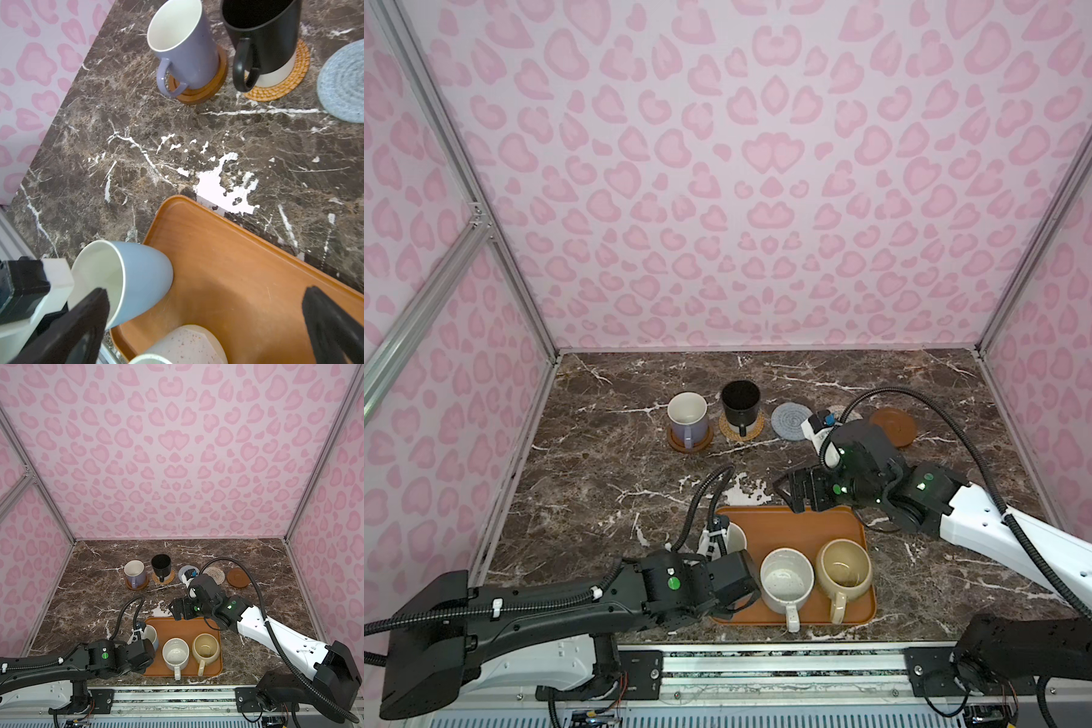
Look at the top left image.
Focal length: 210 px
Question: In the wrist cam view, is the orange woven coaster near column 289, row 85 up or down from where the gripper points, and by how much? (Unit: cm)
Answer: Up by 7.1 centimeters.

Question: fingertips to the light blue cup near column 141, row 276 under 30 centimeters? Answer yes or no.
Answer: Yes.

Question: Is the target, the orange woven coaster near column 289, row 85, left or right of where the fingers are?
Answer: Right.

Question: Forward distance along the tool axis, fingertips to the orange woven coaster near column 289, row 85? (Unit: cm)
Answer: 25.1 centimeters.

